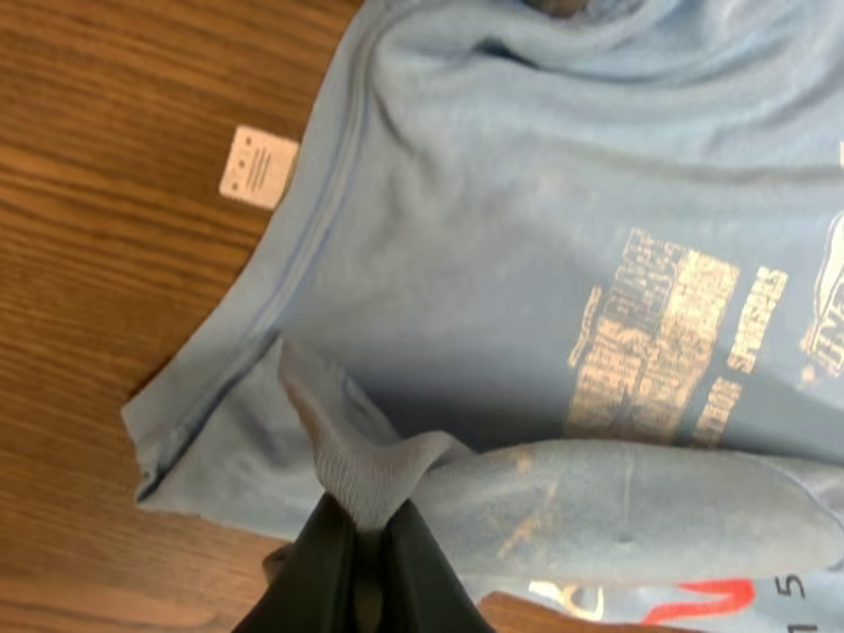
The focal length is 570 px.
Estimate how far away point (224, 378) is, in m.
0.22
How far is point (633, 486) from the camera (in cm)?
21.7
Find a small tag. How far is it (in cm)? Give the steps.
Pixel: (261, 152)
Edges: (247, 203), (269, 134)
Size in the image = sqrt((269 - 247)**2 + (203 - 134)**2) = 72 px
Physical size ~ 2.7 cm
Distance from the camera = focal length * physical size / size in the image = 570 * 2.7 / 72 = 21.4 cm
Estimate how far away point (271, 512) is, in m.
0.22
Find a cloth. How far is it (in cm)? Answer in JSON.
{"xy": [589, 266], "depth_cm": 22.7}
